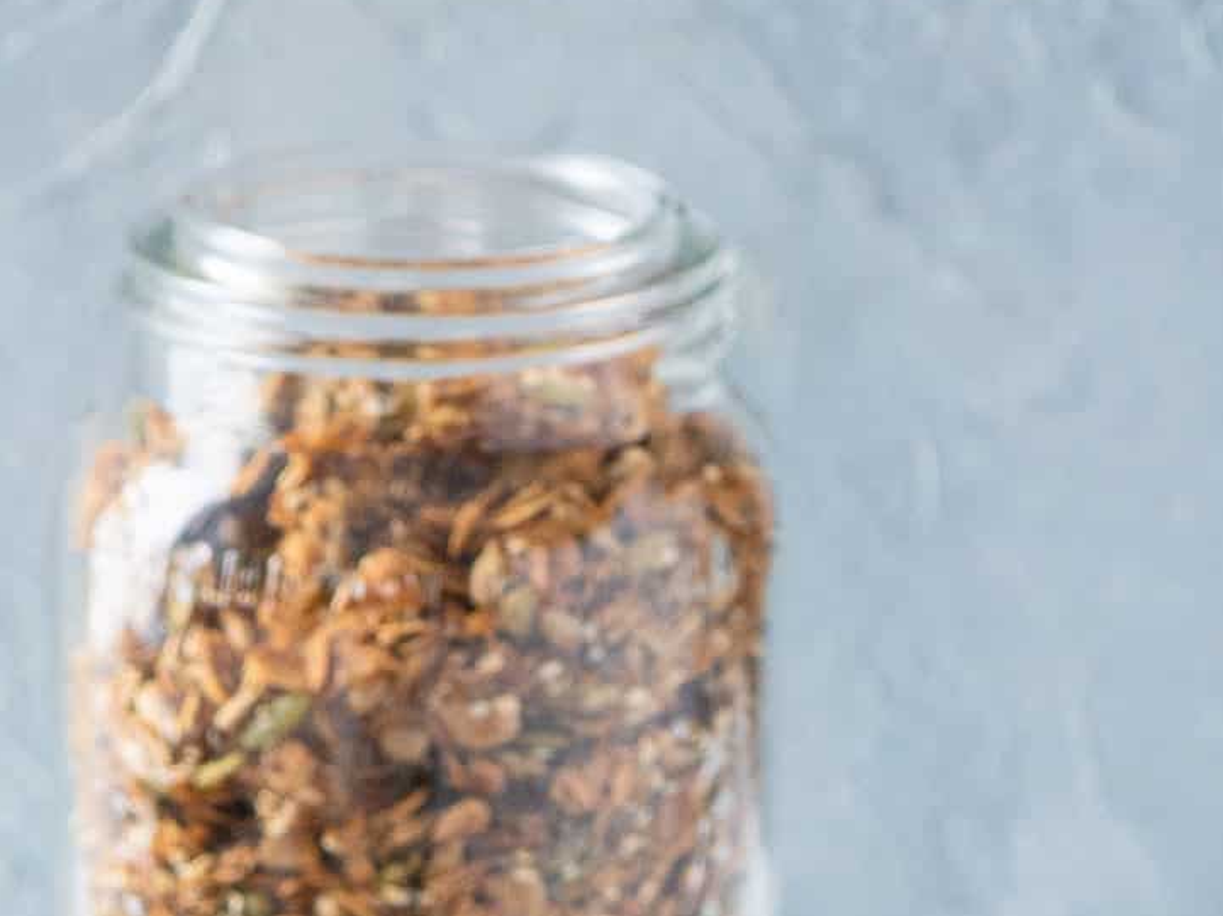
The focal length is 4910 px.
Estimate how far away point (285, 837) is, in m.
0.663
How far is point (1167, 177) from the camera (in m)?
0.868
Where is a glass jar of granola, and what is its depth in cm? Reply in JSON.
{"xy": [448, 765], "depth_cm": 65.6}
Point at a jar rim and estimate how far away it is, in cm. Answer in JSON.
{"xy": [433, 262], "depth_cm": 66.3}
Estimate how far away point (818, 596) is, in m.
0.914
